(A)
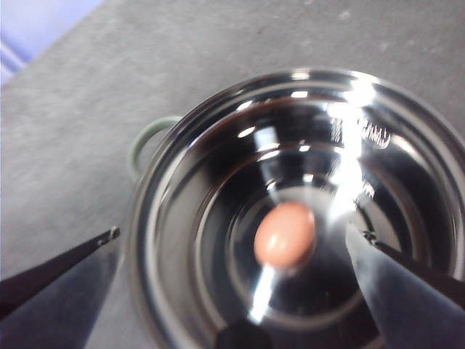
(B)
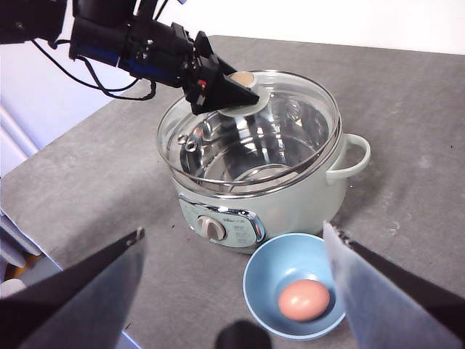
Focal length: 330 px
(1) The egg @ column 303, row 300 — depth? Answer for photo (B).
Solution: Around 0.360 m.
